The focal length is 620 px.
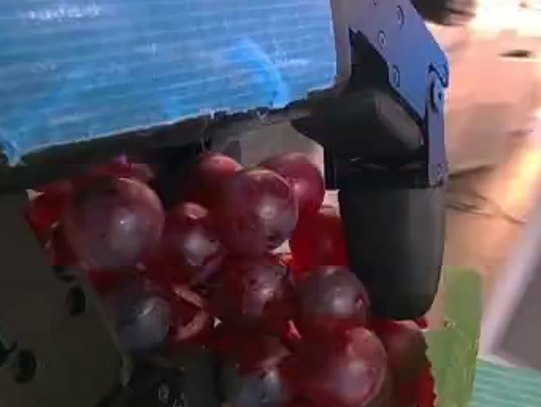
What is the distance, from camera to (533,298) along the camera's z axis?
1268 millimetres

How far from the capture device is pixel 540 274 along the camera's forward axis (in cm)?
124.9

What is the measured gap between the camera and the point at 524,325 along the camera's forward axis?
1.29m

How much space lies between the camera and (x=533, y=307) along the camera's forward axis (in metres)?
1.27
